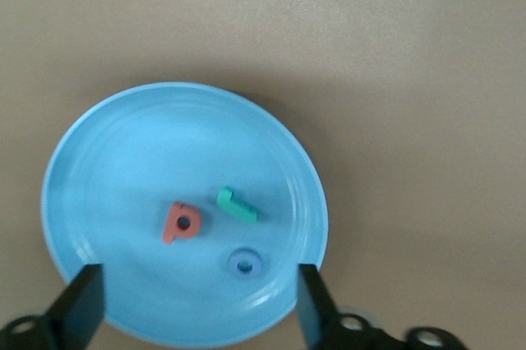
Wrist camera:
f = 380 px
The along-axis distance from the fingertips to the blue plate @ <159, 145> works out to 110 mm.
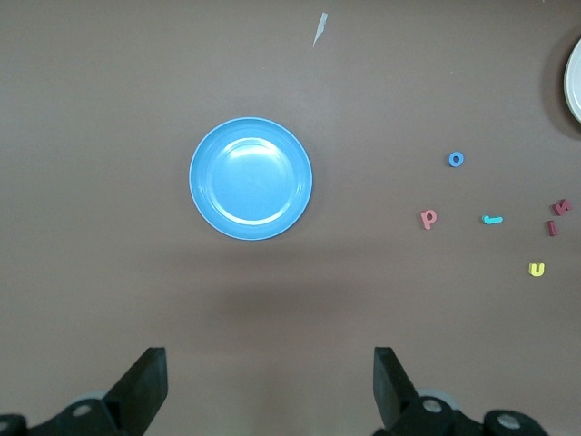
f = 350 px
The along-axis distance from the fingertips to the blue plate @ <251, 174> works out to 431 mm.
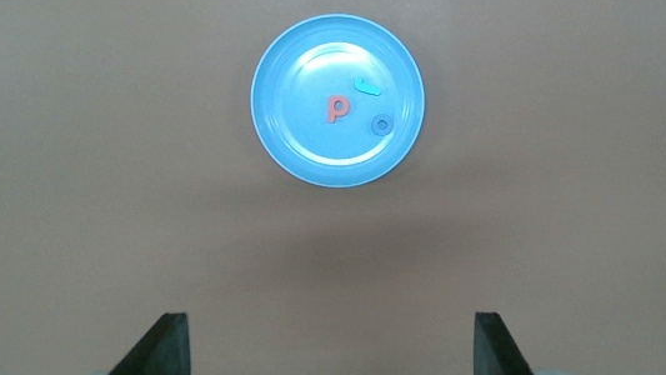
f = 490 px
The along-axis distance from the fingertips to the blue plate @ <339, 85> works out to 413 mm.
